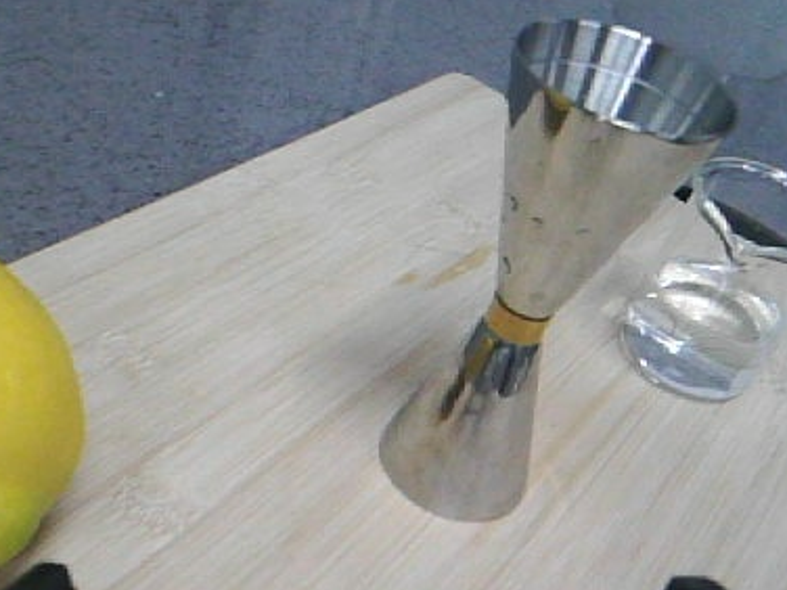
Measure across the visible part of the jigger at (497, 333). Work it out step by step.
Actual size ~ 12.2 cm
Edges: (414, 500), (646, 36)
Size in pixels = sqrt((646 - 414)**2 + (500 - 36)**2) = 519 px
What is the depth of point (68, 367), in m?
0.209
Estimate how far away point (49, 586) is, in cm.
10.3
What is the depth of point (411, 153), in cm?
39.4
